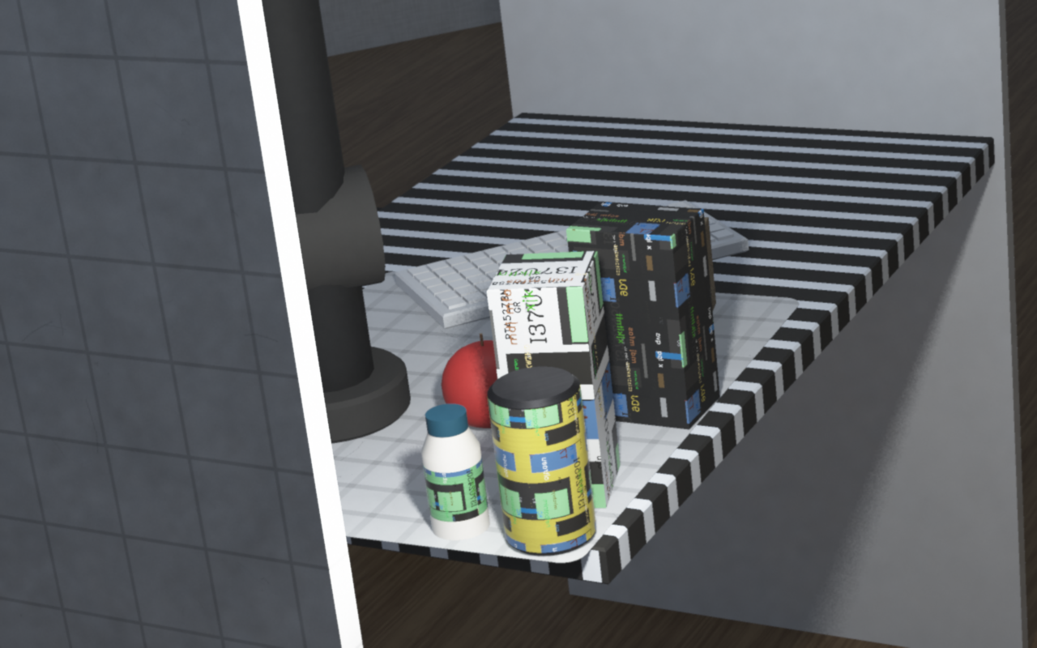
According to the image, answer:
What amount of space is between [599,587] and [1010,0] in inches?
101.61

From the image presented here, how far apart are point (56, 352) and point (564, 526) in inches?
17.41

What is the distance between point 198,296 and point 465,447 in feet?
1.42

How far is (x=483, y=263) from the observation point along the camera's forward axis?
2.22m

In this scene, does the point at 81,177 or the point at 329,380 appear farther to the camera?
the point at 329,380

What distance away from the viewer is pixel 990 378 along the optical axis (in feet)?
8.34

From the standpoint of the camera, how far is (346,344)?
192.9cm

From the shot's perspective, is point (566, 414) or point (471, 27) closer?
point (566, 414)

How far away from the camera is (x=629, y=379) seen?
1.89 m

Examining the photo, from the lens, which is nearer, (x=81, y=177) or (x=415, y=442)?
(x=81, y=177)

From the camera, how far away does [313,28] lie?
6.059 ft

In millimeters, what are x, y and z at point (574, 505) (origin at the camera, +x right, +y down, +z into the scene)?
(40, 128, 1700)

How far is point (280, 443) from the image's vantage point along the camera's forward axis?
134.9 cm

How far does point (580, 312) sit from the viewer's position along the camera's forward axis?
5.613 ft

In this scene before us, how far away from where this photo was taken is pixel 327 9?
17.201 feet

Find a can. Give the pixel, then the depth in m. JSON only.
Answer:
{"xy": [542, 460], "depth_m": 1.679}

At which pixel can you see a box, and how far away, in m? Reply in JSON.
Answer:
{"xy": [655, 309], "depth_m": 1.849}

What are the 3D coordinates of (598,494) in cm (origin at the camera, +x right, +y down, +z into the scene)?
(5.9, 12.5, 176.6)

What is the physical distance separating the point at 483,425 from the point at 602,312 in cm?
17.8
